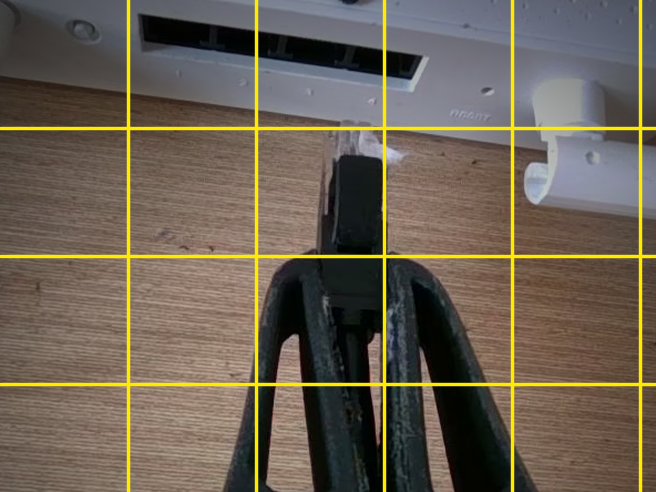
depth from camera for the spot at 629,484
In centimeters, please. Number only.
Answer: 14.3
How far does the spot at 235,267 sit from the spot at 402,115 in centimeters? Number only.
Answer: 4.9
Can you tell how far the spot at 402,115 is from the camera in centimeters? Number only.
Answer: 16.0
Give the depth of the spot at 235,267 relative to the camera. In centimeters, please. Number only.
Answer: 14.7
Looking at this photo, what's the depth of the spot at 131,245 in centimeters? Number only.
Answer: 14.5
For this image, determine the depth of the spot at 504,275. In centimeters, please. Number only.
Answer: 15.7
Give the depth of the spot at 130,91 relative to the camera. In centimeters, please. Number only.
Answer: 15.7
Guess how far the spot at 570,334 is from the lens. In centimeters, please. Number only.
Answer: 15.4
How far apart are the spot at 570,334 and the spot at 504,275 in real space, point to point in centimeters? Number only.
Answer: 1.8
